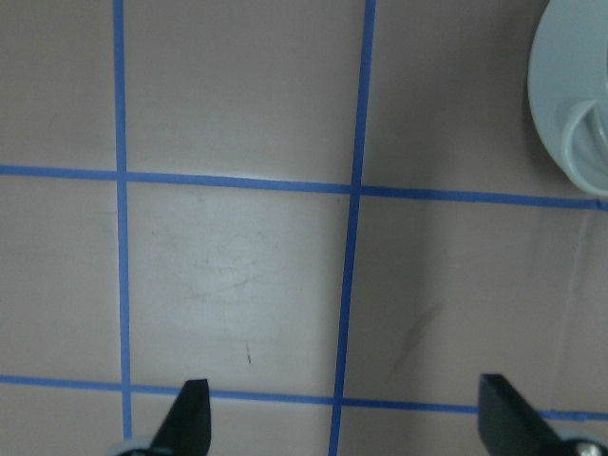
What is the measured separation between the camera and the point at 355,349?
1.575 feet

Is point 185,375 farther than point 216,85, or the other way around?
point 185,375

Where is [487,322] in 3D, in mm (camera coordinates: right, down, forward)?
(194, 99, 471)

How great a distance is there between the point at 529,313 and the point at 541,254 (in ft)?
0.217

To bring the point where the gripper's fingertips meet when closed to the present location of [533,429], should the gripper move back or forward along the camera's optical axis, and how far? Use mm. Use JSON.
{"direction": "back", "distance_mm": 48}

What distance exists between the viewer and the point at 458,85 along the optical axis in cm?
42.2

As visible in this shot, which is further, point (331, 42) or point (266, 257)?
point (266, 257)

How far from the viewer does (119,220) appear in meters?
0.456

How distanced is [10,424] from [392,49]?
58.8 centimetres

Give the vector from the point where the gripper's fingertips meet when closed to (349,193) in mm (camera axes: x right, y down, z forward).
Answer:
(31, -94, 286)

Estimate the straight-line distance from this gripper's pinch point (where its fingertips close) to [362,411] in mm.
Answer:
370

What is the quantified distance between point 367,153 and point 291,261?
0.136 metres

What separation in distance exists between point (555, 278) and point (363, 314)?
0.203 meters

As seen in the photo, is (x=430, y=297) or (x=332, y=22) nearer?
(x=332, y=22)

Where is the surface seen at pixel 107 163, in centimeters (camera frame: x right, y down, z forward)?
(-20.1, -6.7, 44.5)

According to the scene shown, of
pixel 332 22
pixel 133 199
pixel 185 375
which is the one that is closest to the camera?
pixel 332 22

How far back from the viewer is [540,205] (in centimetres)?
44.5

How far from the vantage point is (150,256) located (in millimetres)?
464

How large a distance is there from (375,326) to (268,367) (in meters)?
0.127

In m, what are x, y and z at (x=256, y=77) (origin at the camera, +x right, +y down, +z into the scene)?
(-0.049, -0.147, 0.425)

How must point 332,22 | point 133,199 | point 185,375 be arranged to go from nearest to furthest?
point 332,22
point 133,199
point 185,375

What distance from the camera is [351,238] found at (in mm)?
456

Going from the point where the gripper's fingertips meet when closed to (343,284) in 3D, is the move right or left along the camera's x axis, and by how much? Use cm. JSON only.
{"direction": "right", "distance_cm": 2.7}

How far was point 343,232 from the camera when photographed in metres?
0.455

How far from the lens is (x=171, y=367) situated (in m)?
0.489

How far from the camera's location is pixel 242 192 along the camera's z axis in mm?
448

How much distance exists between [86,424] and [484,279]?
0.474 m
